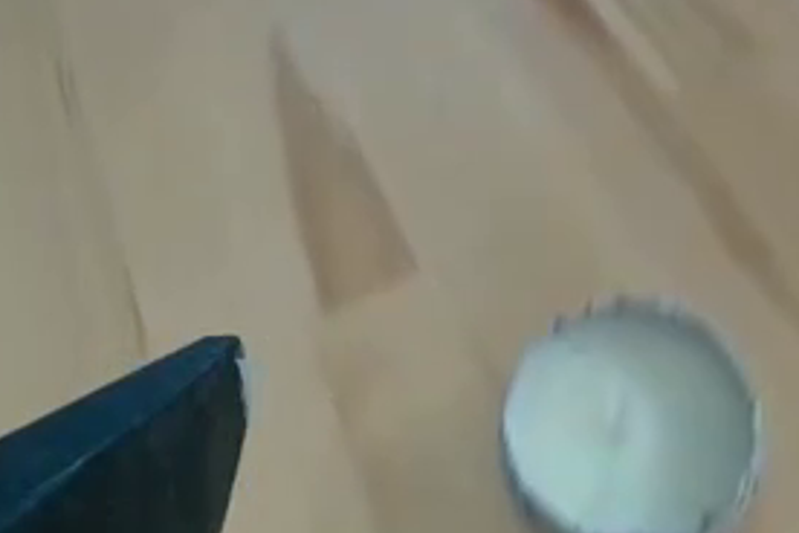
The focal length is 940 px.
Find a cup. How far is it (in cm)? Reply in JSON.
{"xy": [632, 430], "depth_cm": 22.0}
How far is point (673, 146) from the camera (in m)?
0.297
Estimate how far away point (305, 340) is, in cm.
27.5
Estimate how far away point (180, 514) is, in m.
0.089
